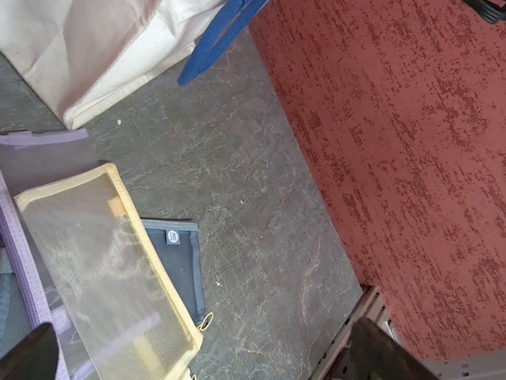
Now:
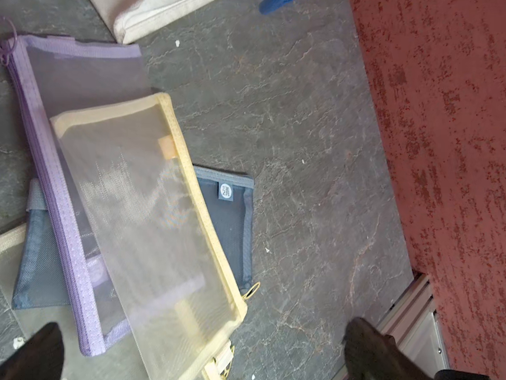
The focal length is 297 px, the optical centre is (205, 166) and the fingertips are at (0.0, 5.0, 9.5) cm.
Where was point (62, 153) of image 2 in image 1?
[25, 223]
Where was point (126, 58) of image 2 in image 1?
[75, 140]
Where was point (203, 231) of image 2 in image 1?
[155, 273]
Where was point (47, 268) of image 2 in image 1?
[16, 324]
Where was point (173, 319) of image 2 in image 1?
[133, 355]
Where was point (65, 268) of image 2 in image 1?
[32, 319]
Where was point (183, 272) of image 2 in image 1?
[140, 311]
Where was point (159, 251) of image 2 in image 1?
[116, 295]
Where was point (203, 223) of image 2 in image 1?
[154, 266]
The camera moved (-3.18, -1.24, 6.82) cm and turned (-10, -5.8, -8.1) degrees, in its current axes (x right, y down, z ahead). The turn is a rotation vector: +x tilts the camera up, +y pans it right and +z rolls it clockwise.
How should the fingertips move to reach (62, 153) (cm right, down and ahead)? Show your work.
Same point in image 1: (25, 223)
Lens distortion: small
With the camera's turn undone = (25, 223) rotated by (10, 5.8, 8.1) degrees = (63, 147)
Parallax in y = 147 − 153 = -6 px, too small to triangulate
Depth by eye ≈ 21.7 cm
Right of the camera = (x − centre x) × depth / focal length = (62 − 205) × 21.7 / 297 = -10.4 cm
Down from the camera = (y − centre y) × depth / focal length = (153 − 166) × 21.7 / 297 = -0.9 cm
Offset = (right, down, depth) − fingertips = (-10.4, -0.9, 21.7) − (0.0, 5.0, 9.5) = (-10.4, -5.9, 12.2) cm
Between the fingers? no
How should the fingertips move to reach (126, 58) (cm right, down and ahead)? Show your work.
Same point in image 1: (75, 140)
Lens distortion: small, but non-square pixels can throw off triangulation
Depth by eye ≈ 28.2 cm
Right of the camera ≈ -7.5 cm
Down from the camera ≈ -9.6 cm
Offset = (right, down, depth) − fingertips = (-7.5, -9.6, 28.2) − (0.0, 5.0, 9.5) = (-7.5, -14.6, 18.7) cm
Between the fingers? no
